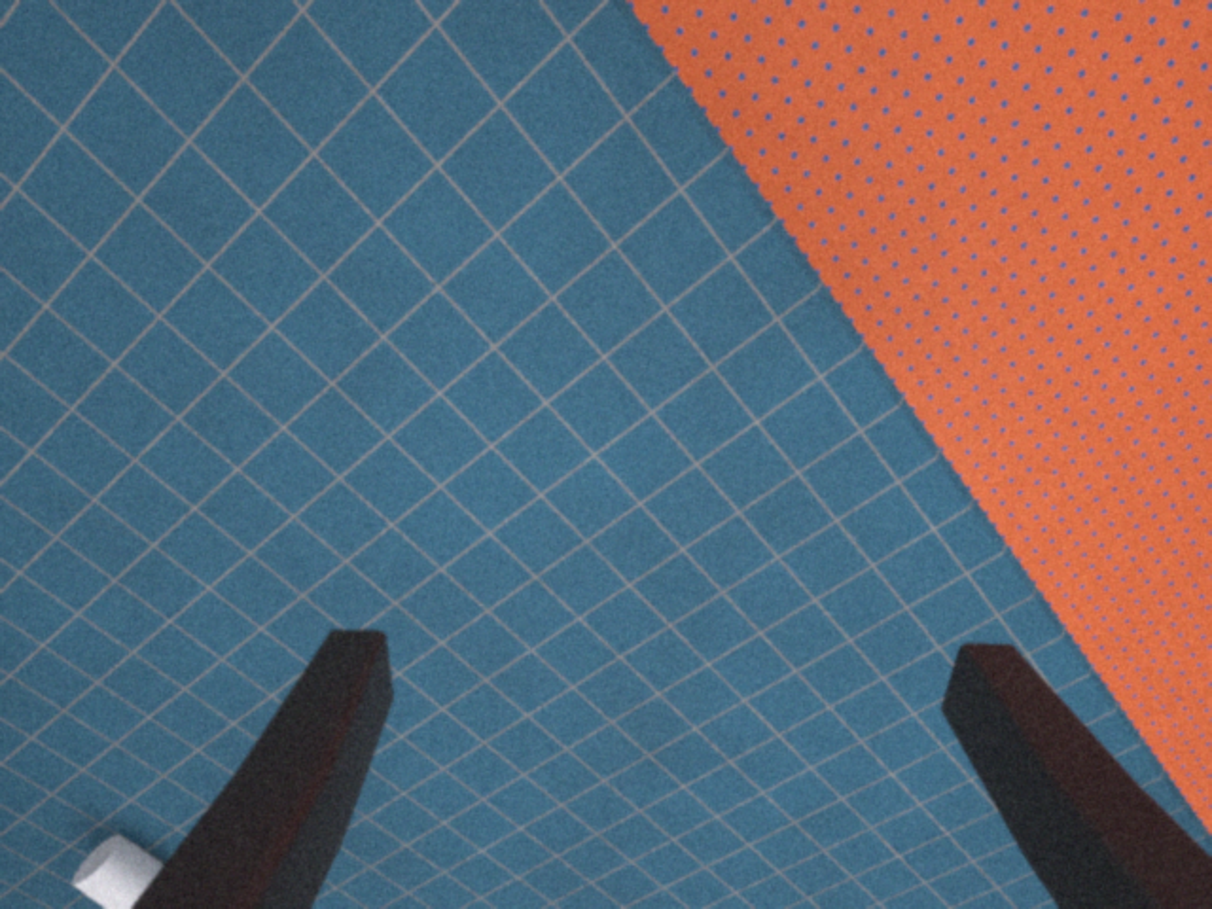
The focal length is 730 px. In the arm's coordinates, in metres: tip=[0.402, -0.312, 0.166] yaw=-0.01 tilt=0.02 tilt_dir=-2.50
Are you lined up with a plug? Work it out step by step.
Plug: at (116, 873)
Going straight down, the gripper lands at: (648, 423)
Offset right in the image: about -0.139 m
Offset up in the image: about -0.136 m
Image right, in the arm's axes = (cos(yaw), sin(yaw)) = (cos(-0.01), sin(-0.01)) = (1.000, -0.010)
Image up, in the arm's axes = (-sin(yaw), cos(yaw)) = (0.010, 1.000)
Move = offset right * image right + offset up * image up = -0.139 * (1.000, -0.010) + (-0.136) * (0.010, 1.000) = (-0.140, -0.135) m
Goal = tip + move = (0.402, -0.312) + (-0.140, -0.135) = (0.262, -0.447) m
Distance to move = sqrt((-0.140)^2 + (-0.135)^2) = 0.194 m
Lined up (within 0.02 m)? 0.194 >= 0.02, so no
